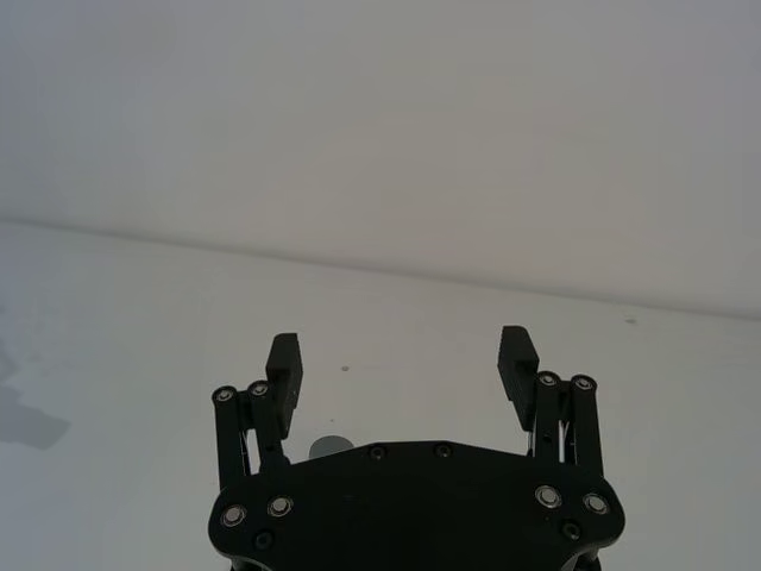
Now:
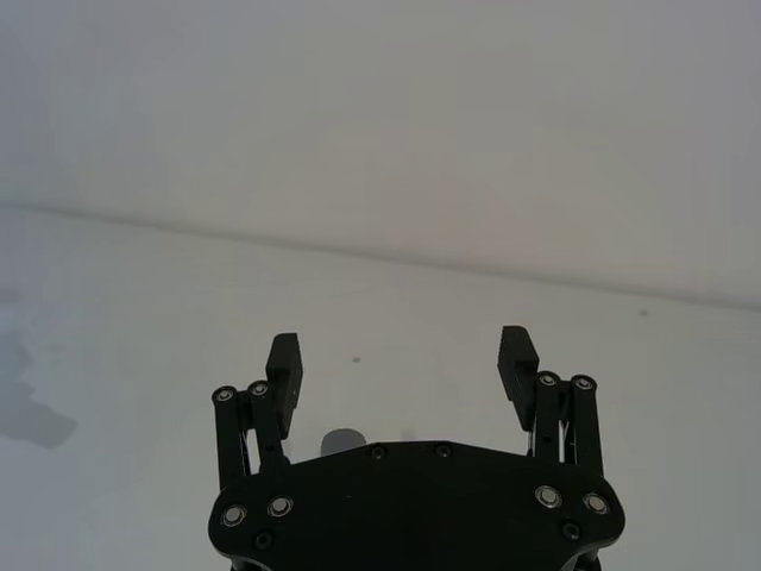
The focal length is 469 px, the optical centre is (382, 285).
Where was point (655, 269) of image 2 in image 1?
[648, 279]
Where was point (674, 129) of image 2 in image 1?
[665, 141]
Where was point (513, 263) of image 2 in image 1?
[508, 273]
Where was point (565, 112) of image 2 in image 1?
[559, 124]
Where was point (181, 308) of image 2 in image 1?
[177, 314]
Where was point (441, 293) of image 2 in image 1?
[437, 301]
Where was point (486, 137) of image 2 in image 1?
[482, 148]
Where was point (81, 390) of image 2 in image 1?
[75, 394]
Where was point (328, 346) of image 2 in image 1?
[325, 352]
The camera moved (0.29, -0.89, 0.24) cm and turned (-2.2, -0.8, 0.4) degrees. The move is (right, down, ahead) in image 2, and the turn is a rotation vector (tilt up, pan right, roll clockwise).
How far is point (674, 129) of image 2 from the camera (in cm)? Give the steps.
Same point in image 1: (665, 141)
Lens distortion: small
Corrected for the turn = (665, 141) rotated by (2.2, 0.8, -0.4) degrees = (677, 118)
Parallax in y = 118 - 129 = -11 px
Pixels from centre = 118 - 285 = -167 px
Depth = (focal length * move down - pixels from centre * move ahead) / parallax = (469 * (-0.89) - (-167) * 0.24) / (-11) = (-417.41 - (-40.08)) / (-11) = -377.33 / (-11) = 34.3 cm
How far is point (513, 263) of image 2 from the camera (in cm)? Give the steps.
Same point in image 1: (508, 273)
Lens distortion: small
Corrected for the turn = (508, 273) rotated by (2.2, 0.8, -0.4) degrees = (515, 254)
Parallax in y = 254 - 263 = -9 px, too small to triangulate
Estimated depth ~ 43.5 cm
